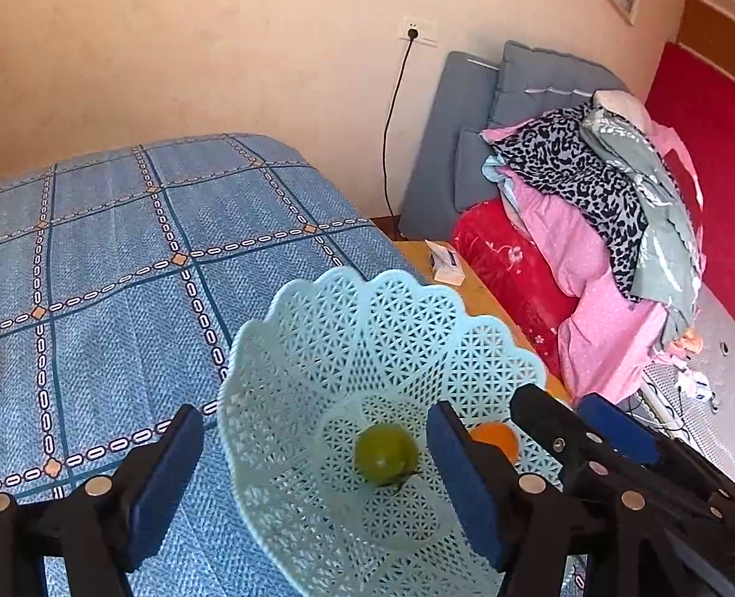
**whats closer to the camera the green fruit near x=385, y=454 or the light-blue lattice basket near x=381, y=309**
I'd say the green fruit.

**What distance is the blue checked bedspread near x=103, y=272 from the camera at in cm?**
Around 25.4cm.

**I'd like the distance from the camera to the point at x=518, y=16. Report lengths in cm.**
It's roughly 121.9cm from the lens.

**what depth is the point at x=417, y=2 at
Report lengths in cm.**
Estimated at 101.4cm.

